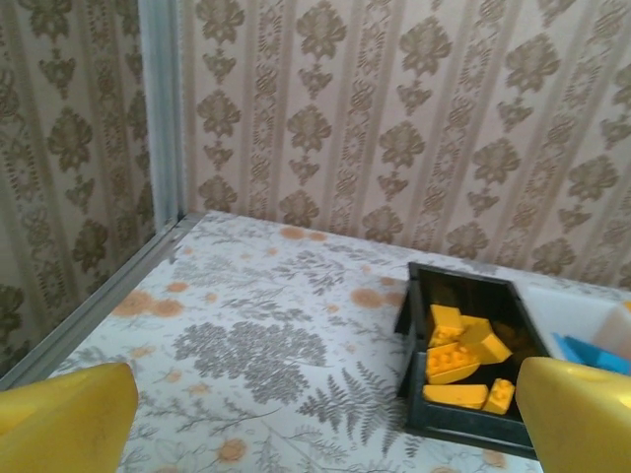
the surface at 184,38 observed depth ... 547 mm
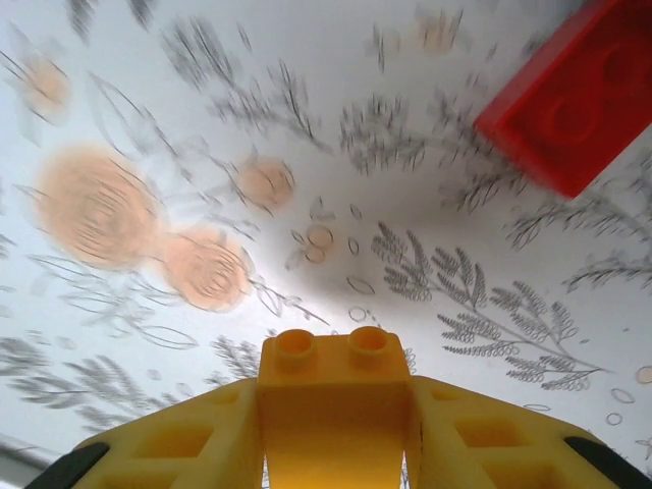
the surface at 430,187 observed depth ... 133 mm
